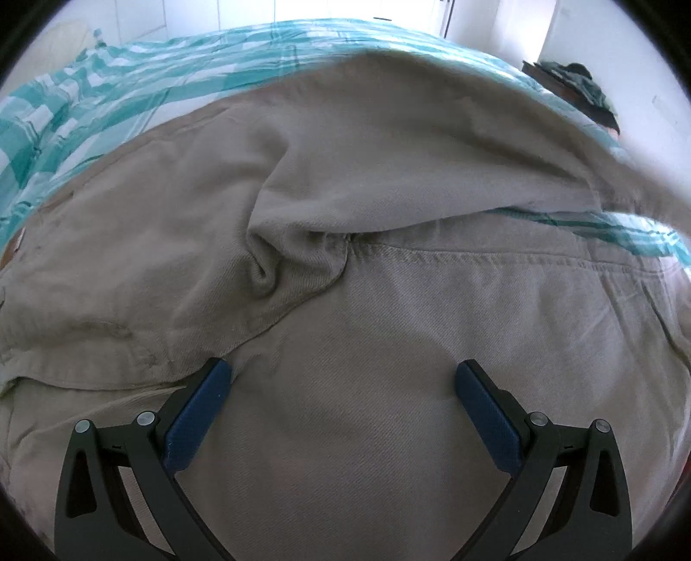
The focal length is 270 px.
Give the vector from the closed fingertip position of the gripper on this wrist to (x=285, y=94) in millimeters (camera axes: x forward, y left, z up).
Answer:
(64, 52, 211)

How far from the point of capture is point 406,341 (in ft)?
0.319

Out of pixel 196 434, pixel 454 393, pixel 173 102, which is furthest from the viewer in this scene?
pixel 173 102

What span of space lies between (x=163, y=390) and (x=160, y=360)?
12 mm

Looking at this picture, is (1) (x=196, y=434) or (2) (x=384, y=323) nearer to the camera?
(1) (x=196, y=434)

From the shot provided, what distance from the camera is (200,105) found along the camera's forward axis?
0.674ft

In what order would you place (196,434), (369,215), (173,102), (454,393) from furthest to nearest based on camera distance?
1. (173,102)
2. (369,215)
3. (454,393)
4. (196,434)

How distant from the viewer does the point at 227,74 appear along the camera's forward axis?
257mm

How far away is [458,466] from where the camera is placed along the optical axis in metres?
0.072

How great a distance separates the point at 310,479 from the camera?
68 mm

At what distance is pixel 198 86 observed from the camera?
23.4cm

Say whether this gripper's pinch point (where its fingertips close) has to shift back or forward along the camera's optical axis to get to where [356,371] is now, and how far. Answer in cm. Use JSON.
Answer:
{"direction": "back", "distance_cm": 4.0}

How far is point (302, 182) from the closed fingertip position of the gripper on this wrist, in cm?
9.1

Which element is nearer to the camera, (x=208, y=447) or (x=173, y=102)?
(x=208, y=447)

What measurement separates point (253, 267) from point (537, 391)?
133mm

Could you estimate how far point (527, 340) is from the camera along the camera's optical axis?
0.099m

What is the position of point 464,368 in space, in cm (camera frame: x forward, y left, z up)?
(8.6, -4.4, -3.0)

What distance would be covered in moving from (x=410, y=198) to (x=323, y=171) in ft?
0.172

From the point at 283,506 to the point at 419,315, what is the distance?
0.286 feet

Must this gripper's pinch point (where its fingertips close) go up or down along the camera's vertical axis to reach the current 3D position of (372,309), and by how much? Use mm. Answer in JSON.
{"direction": "up", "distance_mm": 26}

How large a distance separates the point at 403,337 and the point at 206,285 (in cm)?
7.9

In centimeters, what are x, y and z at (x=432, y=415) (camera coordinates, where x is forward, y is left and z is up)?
(8.2, -3.2, -4.6)

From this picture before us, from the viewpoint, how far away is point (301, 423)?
0.260 feet

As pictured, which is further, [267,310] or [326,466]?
[267,310]

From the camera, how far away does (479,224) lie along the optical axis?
0.131 metres

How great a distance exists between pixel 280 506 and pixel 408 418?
53 mm

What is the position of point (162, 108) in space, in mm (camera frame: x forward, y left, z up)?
(206, 212, 209)
